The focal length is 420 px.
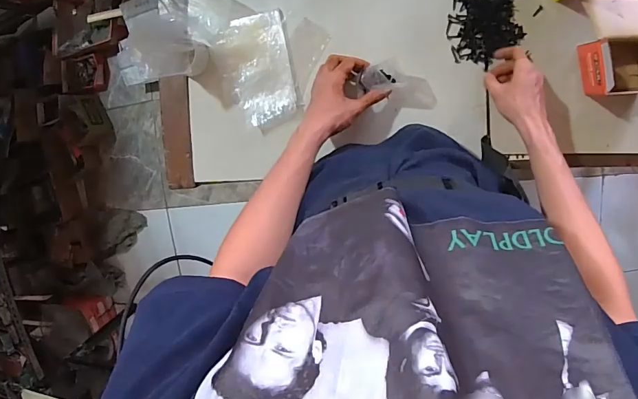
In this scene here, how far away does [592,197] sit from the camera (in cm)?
130.9

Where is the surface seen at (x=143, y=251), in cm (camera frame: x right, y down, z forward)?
(-69.7, 19.9, 155.7)

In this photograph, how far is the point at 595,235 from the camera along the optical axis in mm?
378

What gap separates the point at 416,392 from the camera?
0.579 feet

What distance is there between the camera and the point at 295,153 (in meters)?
0.501

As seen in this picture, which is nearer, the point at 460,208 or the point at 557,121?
the point at 460,208

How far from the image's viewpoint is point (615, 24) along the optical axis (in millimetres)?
474

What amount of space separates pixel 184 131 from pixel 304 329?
0.526m

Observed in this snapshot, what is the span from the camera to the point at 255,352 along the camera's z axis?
0.212 m

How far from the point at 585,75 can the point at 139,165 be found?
1.484 metres

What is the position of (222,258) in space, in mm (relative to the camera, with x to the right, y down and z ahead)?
(-95, 57, 405)

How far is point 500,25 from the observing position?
562mm

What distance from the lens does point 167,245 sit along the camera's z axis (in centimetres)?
154.3

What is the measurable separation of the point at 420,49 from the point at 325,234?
16.19 inches

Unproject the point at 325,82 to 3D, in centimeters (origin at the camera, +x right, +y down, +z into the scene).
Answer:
(0.6, -15.9, 56.4)

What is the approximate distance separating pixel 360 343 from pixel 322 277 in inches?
2.38

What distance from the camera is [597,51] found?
0.491 meters

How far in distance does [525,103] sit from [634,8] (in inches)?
11.35

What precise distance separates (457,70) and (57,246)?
5.392 feet
